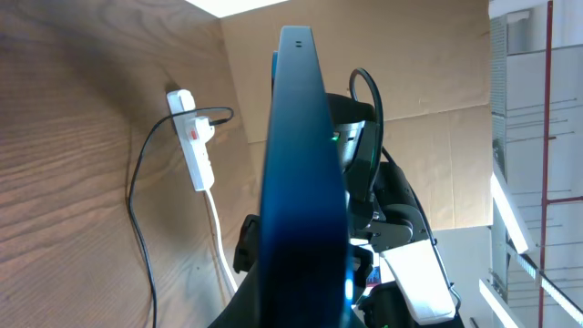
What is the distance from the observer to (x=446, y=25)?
0.823 m

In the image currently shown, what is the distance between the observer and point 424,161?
952mm

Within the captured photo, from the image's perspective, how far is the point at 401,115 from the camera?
916mm

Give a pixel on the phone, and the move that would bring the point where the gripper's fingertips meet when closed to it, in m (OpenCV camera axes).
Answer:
(296, 173), offset (0.002, -0.032, -0.035)

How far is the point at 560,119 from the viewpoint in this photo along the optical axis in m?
2.591

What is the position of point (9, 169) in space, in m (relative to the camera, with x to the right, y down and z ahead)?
(-0.266, 0.004, 0.275)

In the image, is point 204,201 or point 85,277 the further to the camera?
point 204,201

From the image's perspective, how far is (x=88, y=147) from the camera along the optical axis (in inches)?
14.45

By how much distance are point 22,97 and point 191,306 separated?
41.4cm

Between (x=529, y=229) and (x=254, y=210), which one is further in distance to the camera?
(x=529, y=229)

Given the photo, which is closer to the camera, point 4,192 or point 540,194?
point 4,192

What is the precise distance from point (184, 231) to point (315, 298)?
21.57 inches

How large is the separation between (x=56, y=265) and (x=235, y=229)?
1.650 feet

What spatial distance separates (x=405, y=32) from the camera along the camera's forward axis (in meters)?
0.843

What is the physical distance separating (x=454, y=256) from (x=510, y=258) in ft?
1.789

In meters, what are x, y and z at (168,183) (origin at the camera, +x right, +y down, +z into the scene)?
(-0.221, 0.034, 0.525)

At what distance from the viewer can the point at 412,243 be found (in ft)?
0.960

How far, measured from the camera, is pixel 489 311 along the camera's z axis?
3551mm
